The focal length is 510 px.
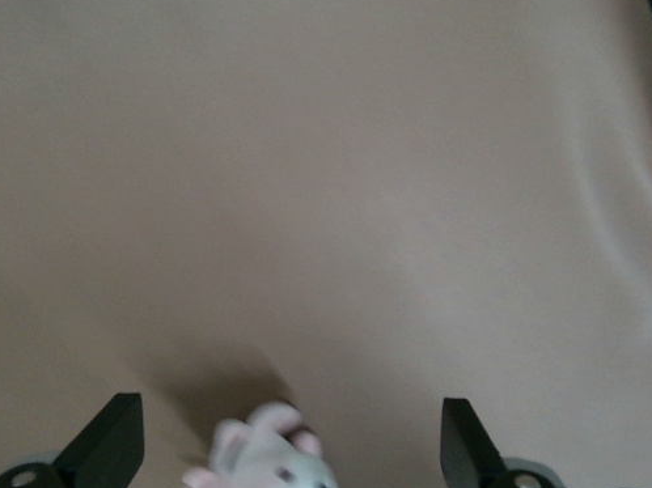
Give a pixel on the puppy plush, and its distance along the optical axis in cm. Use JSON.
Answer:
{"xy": [262, 486], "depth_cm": 45.6}

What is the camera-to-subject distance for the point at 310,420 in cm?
57.5

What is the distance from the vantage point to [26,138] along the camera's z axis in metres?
0.455

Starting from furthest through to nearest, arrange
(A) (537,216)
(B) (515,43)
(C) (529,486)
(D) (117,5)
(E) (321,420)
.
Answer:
(E) (321,420)
(A) (537,216)
(B) (515,43)
(D) (117,5)
(C) (529,486)

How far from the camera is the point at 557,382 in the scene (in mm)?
592

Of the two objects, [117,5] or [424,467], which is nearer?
[117,5]

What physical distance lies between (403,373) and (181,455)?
0.886 ft

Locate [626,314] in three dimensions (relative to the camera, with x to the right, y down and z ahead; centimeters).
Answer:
(33.8, 8.0, 56.9)

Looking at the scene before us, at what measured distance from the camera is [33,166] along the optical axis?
46.3cm

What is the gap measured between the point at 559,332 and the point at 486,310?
0.096 meters

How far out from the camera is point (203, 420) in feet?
1.856

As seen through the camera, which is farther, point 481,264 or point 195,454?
point 195,454

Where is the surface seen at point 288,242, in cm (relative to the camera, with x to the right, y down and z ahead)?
(-3.7, -0.1, 50.5)

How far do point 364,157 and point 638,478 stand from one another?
0.554m

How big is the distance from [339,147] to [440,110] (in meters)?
0.100

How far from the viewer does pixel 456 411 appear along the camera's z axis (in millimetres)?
140

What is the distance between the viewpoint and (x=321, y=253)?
0.511 m

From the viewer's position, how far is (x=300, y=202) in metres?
0.493
